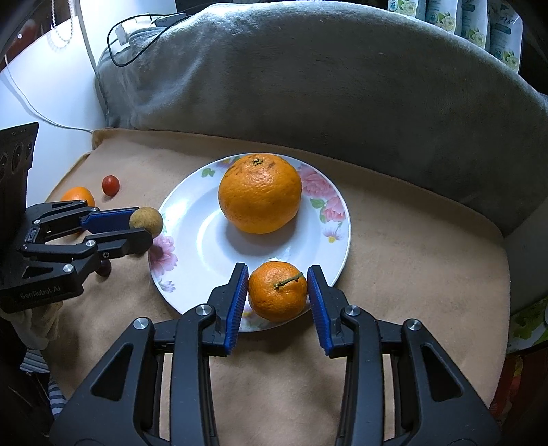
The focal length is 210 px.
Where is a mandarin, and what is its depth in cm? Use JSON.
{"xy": [261, 188], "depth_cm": 15.5}
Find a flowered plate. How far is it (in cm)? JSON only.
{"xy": [198, 246], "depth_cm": 18.8}
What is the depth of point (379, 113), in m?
0.163
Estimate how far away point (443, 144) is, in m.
0.147
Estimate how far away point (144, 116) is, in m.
0.283
